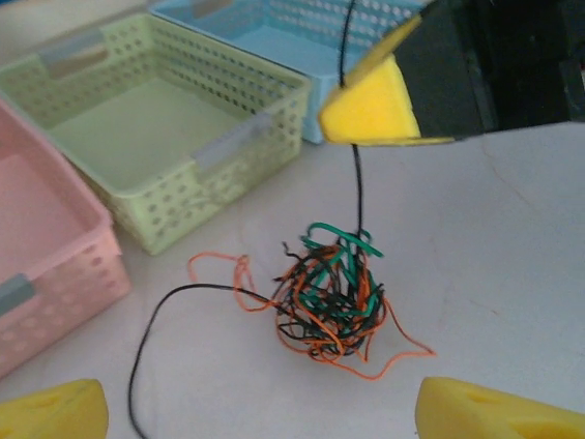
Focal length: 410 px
Looking at this image, would you say the pink basket at (16, 199) sits to the right of the gripper? (Y/N)
N
As the camera sees it, how much left or right, up or down, and forward or back does the pink basket at (16, 199) need to travel to get to the green basket at (172, 119)?
Right: 0.147m; up: 0.104m; forward: 0.073m
